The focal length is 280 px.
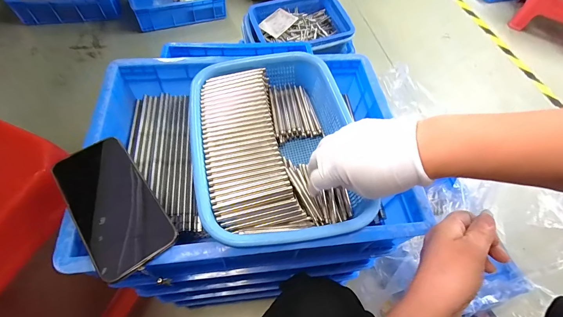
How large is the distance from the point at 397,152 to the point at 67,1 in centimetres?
154.5

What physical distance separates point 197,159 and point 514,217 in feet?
2.41

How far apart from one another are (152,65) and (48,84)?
0.94 metres

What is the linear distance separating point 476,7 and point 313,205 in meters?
1.71

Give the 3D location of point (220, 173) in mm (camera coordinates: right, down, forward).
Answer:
(-75, 18, 344)

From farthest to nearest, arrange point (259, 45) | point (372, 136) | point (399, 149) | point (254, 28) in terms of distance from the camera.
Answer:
point (254, 28) → point (259, 45) → point (372, 136) → point (399, 149)

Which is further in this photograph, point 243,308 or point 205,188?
point 243,308

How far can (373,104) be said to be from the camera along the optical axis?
42.9cm

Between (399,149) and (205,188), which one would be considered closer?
(399,149)

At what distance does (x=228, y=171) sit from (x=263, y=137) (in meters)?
0.07

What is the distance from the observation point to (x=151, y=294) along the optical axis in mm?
454

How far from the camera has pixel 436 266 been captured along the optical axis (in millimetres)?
267

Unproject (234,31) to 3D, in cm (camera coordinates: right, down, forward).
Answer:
(-22.6, -60.8, 135.4)

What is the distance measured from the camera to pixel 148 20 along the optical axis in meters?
1.22

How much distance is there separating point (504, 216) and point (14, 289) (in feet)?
3.36

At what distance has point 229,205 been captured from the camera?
1.054 ft

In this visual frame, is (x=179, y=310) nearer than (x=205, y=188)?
No

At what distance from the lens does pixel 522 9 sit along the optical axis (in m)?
1.34

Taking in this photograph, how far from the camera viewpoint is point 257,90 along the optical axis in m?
0.42

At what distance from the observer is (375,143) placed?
279 millimetres

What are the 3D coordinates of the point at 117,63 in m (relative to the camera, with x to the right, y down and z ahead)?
(-0.246, -0.142, 0.423)

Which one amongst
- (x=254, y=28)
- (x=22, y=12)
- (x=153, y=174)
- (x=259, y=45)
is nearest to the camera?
(x=153, y=174)

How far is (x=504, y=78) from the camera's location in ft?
3.88
